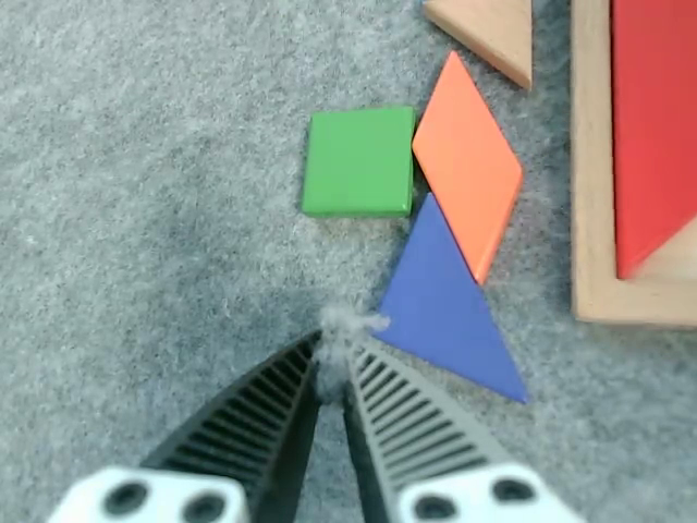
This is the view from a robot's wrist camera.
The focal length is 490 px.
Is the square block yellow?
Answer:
No, the square block is green.
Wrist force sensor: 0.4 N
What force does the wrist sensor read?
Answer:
The wrist force sensor reads 0.4 N.
how much behind the spot at pixel column 362, row 211 is the spot at pixel column 326, row 16
I need it in millimetres.
Answer:
31
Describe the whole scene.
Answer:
Several flat shapes, including a green square, an orange diamond and a blue triangle, lie on a grey felt-like surface. A wooden tray holding a red piece is partly visible on the right. The ridged fingers of a gripper reach in from the bottom.
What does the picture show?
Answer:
A gripper is over a grey fuzzy surface with colourful flat geometric pieces and part of a wooden tray.
